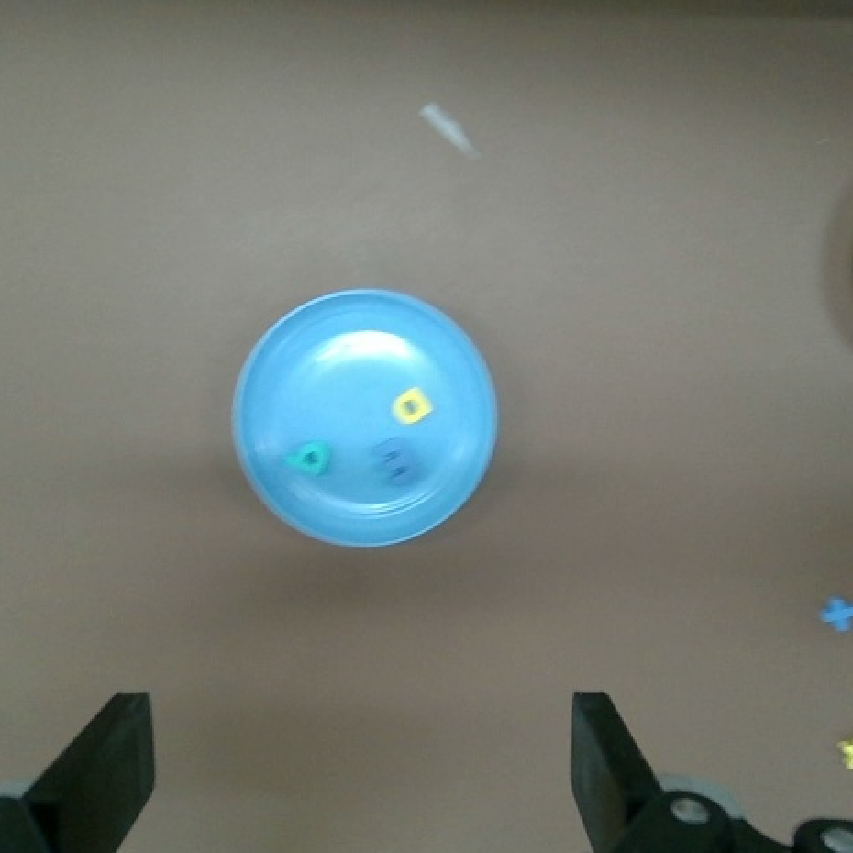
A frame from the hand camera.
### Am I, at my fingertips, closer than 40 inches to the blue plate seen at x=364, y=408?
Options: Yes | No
Yes

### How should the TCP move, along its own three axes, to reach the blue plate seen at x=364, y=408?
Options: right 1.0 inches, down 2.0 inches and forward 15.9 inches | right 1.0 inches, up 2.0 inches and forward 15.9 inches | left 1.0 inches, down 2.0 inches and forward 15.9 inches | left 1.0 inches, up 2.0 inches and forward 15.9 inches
left 1.0 inches, up 2.0 inches and forward 15.9 inches

